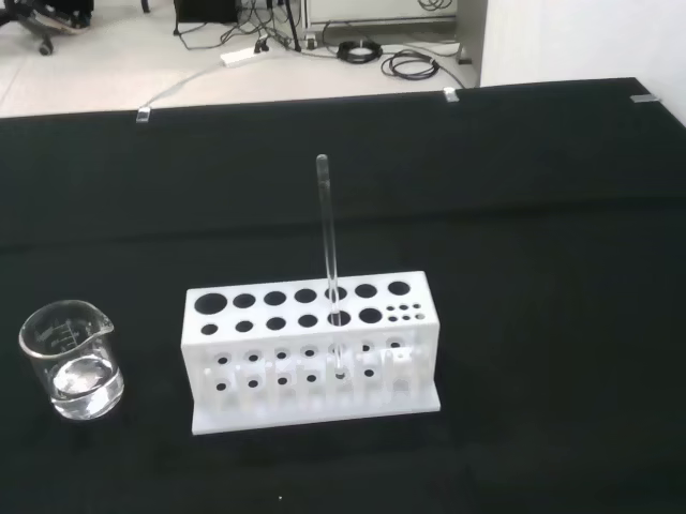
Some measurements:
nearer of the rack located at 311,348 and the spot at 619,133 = rack located at 311,348
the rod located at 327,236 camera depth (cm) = 54.7
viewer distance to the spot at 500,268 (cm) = 77.1
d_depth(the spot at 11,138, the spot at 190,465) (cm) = 42.4
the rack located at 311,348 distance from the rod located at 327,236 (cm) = 11.0
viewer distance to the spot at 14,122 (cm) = 103.9
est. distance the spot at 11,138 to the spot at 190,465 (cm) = 67.0
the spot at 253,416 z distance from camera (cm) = 60.8
